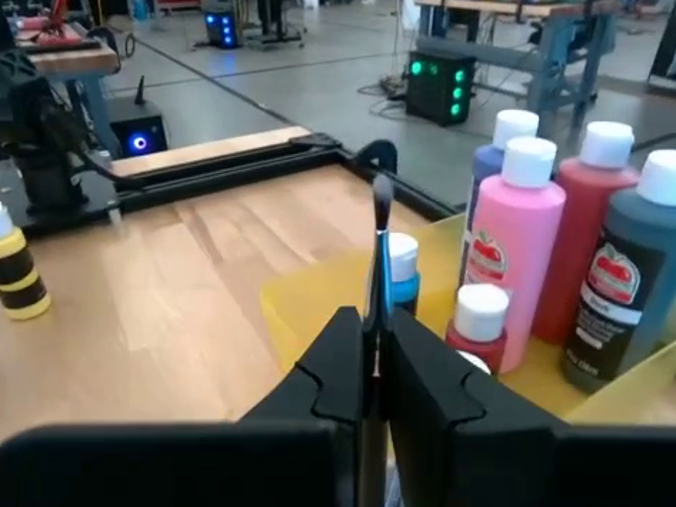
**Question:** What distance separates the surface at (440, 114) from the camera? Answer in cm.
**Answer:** The surface at (440, 114) sits about 351.5 centimeters away.

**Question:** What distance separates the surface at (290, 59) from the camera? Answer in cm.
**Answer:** The surface at (290, 59) sits about 525.6 centimeters away.

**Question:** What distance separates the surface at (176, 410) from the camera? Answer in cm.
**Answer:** The surface at (176, 410) sits about 31.3 centimeters away.

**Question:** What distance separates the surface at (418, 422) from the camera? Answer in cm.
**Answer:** The surface at (418, 422) sits about 7.4 centimeters away.

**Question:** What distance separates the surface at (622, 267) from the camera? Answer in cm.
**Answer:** The surface at (622, 267) sits about 26.7 centimeters away.

